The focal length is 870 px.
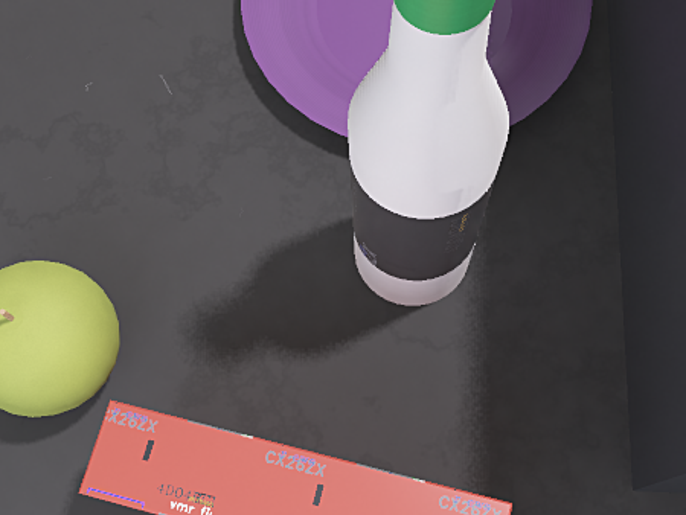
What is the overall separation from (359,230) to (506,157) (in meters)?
0.120

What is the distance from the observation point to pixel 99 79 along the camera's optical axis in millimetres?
499

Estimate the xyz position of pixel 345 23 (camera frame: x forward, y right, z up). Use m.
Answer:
(0.502, 0.001, 0.132)

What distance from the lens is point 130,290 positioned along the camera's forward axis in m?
0.455

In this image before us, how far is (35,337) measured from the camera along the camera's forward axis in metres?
0.379

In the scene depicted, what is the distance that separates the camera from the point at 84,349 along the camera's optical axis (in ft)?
1.276

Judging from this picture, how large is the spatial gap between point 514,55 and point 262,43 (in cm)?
13.8

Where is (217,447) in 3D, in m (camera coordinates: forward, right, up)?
(0.340, -0.049, -0.074)

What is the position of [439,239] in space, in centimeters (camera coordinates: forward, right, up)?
(36.2, 4.0, 0.7)

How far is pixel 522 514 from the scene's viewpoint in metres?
0.410

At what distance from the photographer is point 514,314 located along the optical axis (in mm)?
444

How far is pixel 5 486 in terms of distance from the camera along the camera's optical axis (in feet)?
1.385

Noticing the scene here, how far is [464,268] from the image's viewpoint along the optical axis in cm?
43.1

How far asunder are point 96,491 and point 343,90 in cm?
25.1

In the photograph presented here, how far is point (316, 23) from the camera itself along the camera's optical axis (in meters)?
0.502
